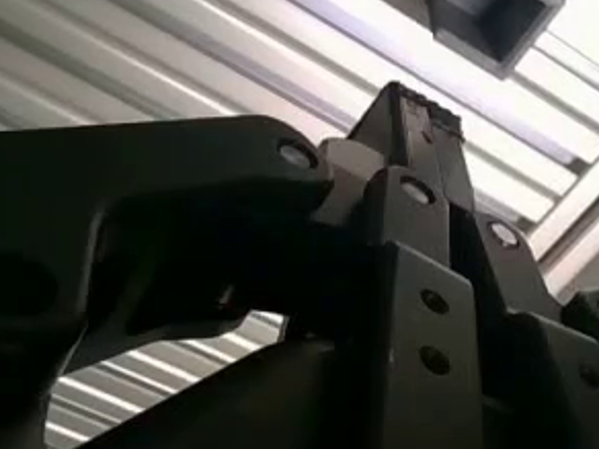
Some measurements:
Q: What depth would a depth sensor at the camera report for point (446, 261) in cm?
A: 10.2 centimeters
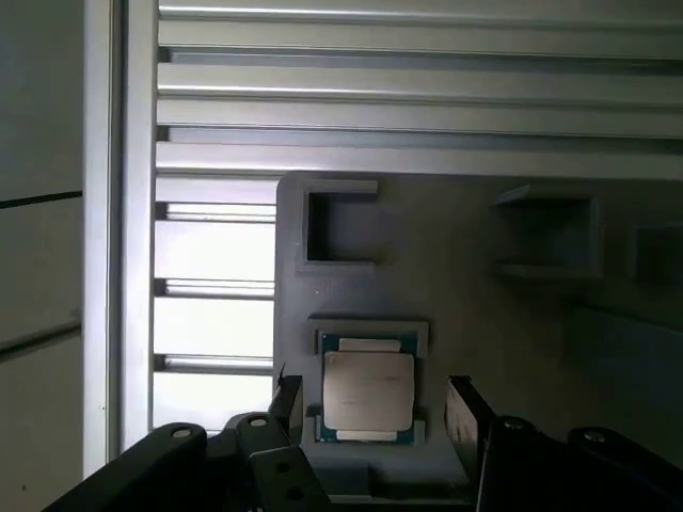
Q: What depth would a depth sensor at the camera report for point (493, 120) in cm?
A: 21.4 centimeters
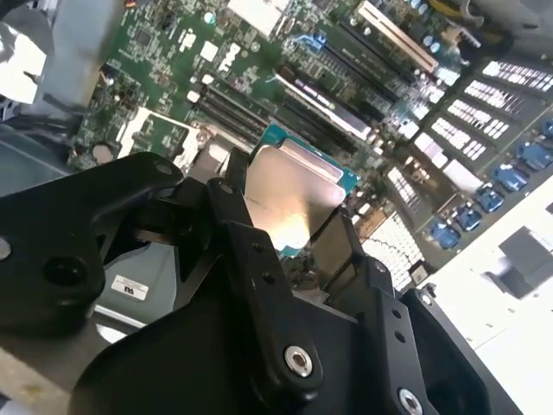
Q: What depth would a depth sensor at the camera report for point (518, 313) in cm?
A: 51.9 centimeters
